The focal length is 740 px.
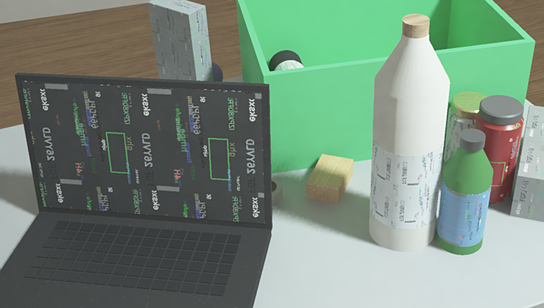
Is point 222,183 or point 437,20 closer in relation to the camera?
point 222,183

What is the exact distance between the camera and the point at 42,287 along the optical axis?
0.931 m

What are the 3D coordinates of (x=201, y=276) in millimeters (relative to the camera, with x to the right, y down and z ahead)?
(-89, 155, 932)

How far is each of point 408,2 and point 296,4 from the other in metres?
0.206

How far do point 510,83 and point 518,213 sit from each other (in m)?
0.212

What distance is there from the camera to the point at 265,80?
1.030m

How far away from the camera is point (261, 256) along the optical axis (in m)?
0.958

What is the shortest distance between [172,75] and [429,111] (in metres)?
0.546

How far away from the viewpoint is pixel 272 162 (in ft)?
3.648

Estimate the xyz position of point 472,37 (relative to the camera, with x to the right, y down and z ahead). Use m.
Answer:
(0.344, -0.200, 1.266)

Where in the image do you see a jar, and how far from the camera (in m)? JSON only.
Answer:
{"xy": [501, 140], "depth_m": 0.972}

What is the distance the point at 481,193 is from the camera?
902mm

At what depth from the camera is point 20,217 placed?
1.067 meters

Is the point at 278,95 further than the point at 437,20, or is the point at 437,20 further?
the point at 437,20

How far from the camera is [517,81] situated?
43.46 inches

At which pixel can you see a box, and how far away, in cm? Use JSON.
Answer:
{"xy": [181, 40], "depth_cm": 119.7}

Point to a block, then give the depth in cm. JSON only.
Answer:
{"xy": [330, 178], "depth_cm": 106.2}

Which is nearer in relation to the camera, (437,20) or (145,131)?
(145,131)

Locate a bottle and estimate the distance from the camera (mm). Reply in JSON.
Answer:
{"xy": [408, 140], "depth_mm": 867}

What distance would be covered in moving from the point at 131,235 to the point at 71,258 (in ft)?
0.278

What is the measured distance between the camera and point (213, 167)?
38.35 inches
